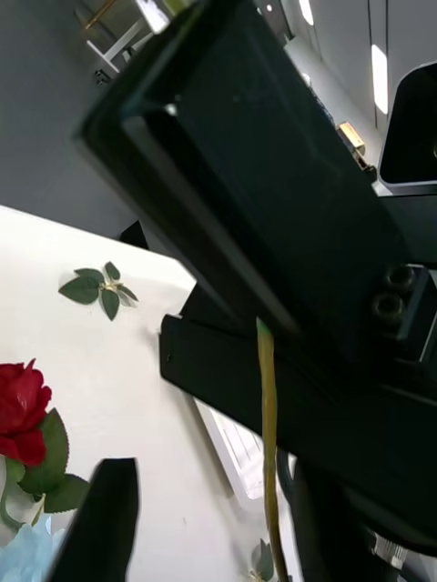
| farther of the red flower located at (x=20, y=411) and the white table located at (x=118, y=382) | the white table |
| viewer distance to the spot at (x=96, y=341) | 51 cm |
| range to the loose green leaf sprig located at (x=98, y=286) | 57 cm |
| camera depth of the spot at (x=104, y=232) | 231 cm |
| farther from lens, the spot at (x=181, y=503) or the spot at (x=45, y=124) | the spot at (x=45, y=124) |
